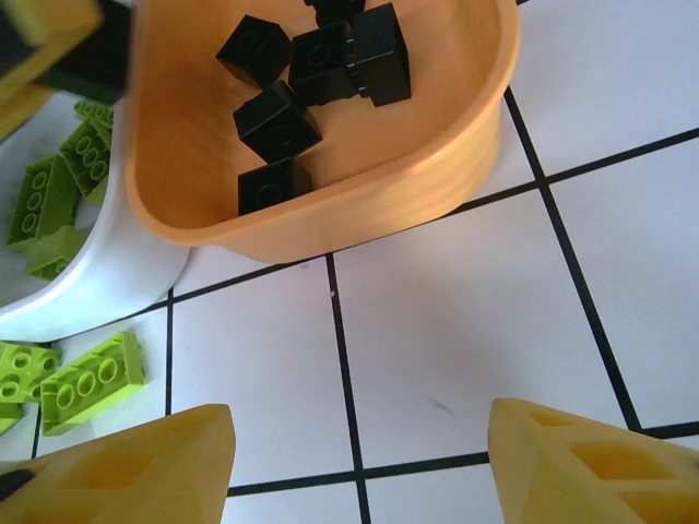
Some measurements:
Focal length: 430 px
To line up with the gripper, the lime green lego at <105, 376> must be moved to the right in this image.
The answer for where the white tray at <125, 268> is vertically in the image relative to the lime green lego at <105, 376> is up.
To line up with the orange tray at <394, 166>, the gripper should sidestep right.
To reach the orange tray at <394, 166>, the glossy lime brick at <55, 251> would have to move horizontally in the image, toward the right.
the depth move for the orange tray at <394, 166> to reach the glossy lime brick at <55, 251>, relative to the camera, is farther
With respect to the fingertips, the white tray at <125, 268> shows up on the left side of the frame.
